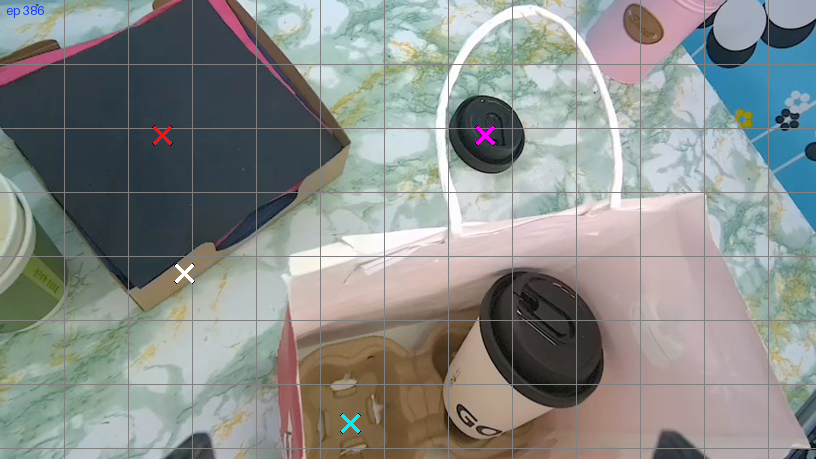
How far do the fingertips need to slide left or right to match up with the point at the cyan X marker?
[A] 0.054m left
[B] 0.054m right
A

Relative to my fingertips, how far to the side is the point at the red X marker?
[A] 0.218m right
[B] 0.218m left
B

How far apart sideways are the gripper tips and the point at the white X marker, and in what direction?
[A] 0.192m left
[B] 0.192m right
A

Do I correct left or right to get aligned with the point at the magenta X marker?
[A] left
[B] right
B

